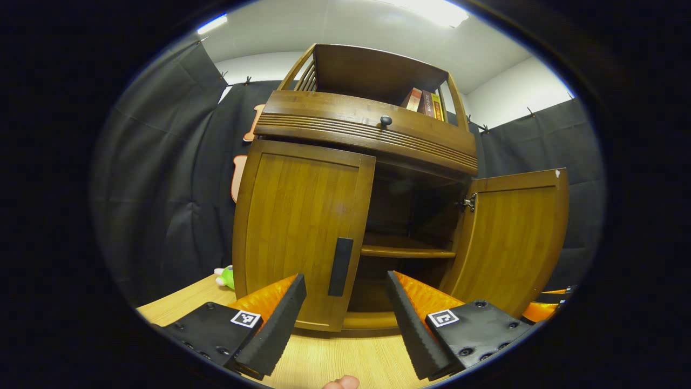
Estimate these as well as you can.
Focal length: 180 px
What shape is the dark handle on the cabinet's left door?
A tall, narrow rectangle

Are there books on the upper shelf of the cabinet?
Yes, on the right side

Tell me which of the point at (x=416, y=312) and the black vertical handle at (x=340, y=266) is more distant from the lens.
black vertical handle at (x=340, y=266)

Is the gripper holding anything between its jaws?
No, the gripper's jaws are open and empty.

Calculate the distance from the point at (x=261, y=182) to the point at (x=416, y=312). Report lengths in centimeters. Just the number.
35.1

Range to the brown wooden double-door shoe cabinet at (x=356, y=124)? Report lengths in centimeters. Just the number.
35.0

